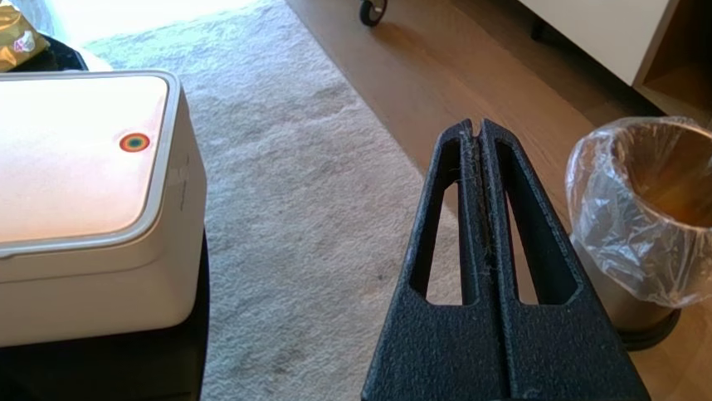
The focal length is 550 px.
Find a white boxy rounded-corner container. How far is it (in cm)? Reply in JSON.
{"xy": [54, 183], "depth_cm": 30.4}
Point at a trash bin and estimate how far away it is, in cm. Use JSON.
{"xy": [685, 199], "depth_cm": 81.2}
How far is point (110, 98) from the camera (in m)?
0.348
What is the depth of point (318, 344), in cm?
84.4
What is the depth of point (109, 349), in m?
0.366
